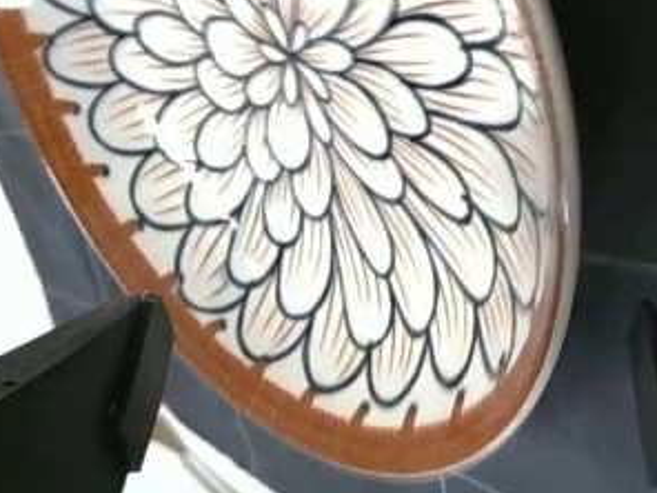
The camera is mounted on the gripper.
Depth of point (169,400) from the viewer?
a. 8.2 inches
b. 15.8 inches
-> b
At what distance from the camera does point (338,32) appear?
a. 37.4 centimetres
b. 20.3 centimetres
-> b
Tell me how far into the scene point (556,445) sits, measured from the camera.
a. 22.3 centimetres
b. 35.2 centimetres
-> a
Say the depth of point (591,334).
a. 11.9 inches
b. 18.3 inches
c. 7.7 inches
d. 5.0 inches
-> c
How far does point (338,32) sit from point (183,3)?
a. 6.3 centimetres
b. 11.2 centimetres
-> a
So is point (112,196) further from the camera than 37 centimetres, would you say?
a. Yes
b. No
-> b
